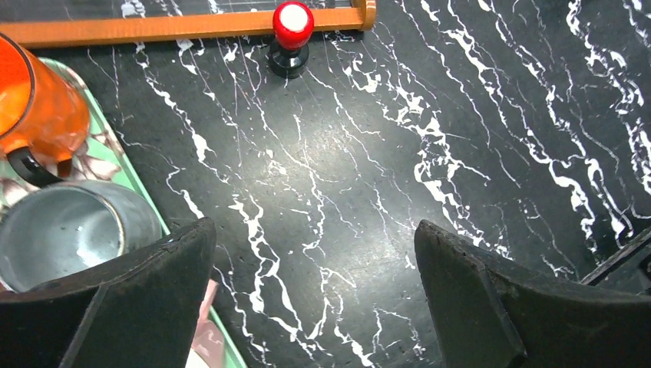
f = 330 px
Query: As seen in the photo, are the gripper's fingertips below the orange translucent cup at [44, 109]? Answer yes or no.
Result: Yes.
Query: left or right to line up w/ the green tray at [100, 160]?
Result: Left.
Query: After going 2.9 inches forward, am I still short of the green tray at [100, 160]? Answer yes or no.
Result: Yes.
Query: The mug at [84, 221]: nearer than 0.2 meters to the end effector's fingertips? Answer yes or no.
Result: No.
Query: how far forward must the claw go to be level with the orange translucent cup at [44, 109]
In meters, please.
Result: 0.111 meters.
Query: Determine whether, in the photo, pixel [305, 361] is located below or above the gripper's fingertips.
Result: Below.
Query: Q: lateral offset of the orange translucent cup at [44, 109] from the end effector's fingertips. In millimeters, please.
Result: Left by 195 millimeters.
